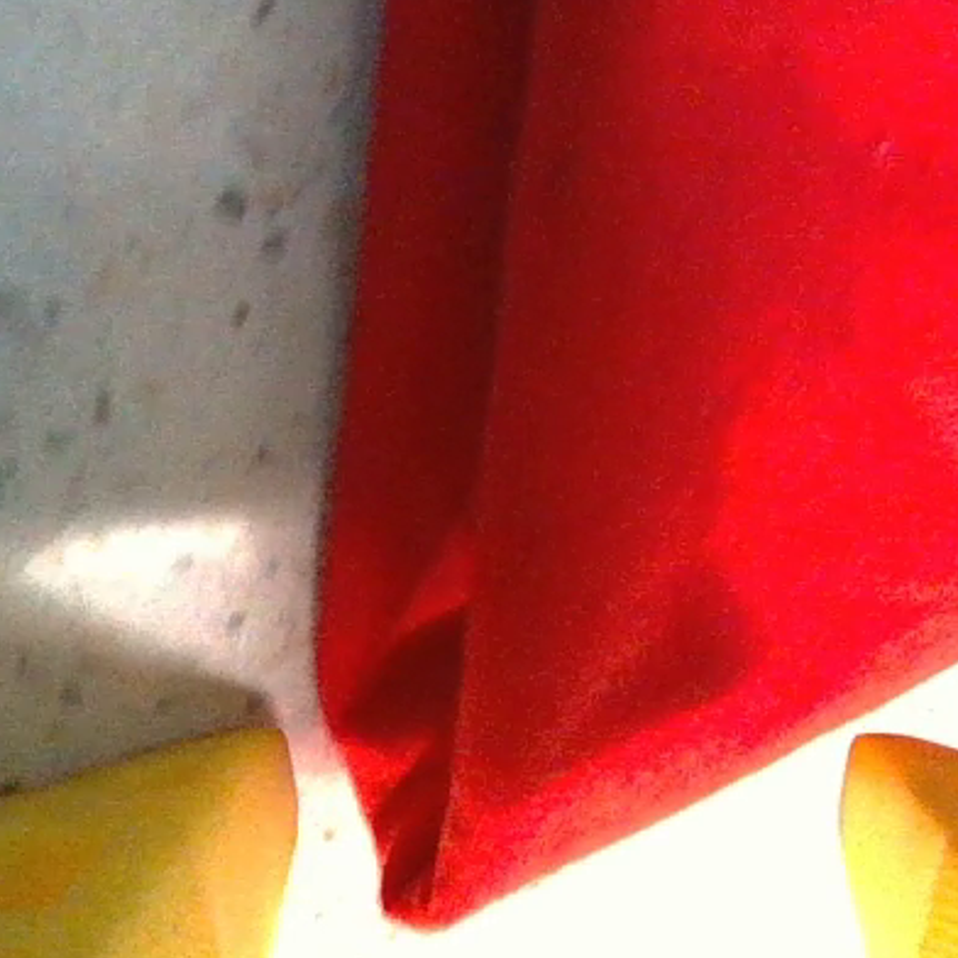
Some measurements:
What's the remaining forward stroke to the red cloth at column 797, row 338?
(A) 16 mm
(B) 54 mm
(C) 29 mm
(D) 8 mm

(C)

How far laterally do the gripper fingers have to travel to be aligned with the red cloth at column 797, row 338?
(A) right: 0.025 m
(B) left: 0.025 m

(A)

